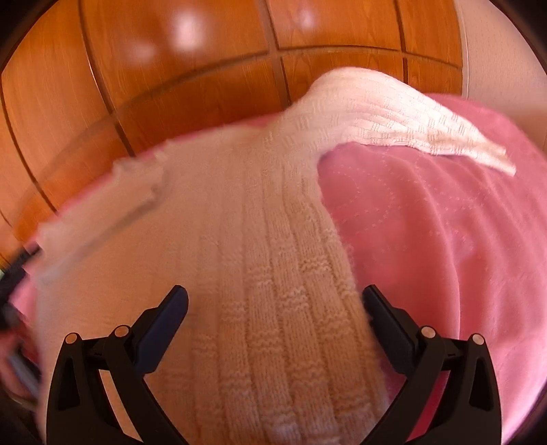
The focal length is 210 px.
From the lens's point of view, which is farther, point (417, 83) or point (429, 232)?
point (417, 83)

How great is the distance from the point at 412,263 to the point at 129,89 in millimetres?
569

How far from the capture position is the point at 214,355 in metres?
0.09

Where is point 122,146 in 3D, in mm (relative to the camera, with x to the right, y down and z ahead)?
(-376, -207, 399)

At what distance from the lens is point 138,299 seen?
0.12 m

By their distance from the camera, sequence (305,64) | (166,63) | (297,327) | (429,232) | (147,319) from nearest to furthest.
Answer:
(147,319) → (297,327) → (429,232) → (166,63) → (305,64)

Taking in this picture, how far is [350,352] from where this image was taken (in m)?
0.08

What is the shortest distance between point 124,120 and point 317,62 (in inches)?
18.99

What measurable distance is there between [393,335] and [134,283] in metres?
0.17

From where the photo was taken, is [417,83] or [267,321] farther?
[417,83]

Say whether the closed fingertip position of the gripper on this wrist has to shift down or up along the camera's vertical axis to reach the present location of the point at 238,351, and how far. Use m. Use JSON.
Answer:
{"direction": "down", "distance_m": 0.022}

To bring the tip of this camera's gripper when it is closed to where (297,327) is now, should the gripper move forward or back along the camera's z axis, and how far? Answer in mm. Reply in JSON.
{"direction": "back", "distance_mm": 37}

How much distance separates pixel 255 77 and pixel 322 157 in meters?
0.34

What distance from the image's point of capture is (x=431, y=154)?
0.19 m

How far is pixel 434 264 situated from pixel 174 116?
0.53 metres

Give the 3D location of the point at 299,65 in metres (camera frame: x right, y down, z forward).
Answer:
(0.063, -0.386, 0.383)

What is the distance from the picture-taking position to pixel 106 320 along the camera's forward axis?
0.364ft

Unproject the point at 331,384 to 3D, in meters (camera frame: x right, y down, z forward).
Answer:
(0.026, 0.067, 0.070)

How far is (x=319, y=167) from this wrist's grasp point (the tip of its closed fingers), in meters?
0.13

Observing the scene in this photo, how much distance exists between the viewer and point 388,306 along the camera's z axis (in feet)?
0.26

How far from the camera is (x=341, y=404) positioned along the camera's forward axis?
6.3cm

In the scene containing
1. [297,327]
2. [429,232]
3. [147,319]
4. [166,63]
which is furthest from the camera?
[166,63]

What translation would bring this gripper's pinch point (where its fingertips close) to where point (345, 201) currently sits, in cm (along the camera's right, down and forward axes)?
(5.6, -5.8, 2.8)

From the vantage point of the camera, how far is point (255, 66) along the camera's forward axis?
36.8 cm

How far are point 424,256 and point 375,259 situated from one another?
0.111 ft

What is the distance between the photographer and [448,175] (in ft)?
0.51
